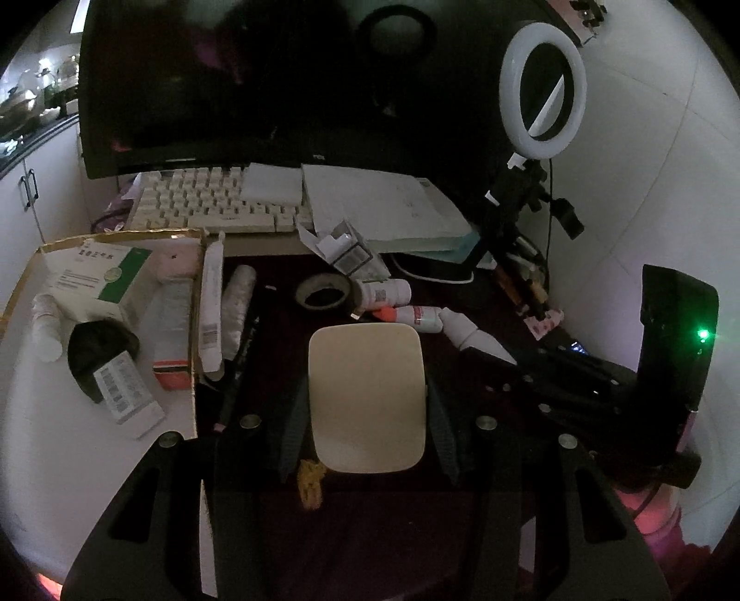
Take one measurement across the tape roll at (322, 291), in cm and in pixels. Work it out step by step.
True size ≈ 5.3 cm
Edges: (295, 300), (350, 284)
Size in pixels = √((350 − 295)² + (300 − 284)²) = 57 px
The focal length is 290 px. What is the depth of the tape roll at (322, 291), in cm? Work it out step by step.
Distance = focal length × true size ÷ size in pixels = 290 × 5.3 ÷ 57 = 27.0 cm
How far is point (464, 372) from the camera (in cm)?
26.4
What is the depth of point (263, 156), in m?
0.337
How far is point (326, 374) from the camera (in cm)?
10.8
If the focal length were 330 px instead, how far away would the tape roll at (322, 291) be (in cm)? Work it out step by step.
Distance = focal length × true size ÷ size in pixels = 330 × 5.3 ÷ 57 = 30.7 cm
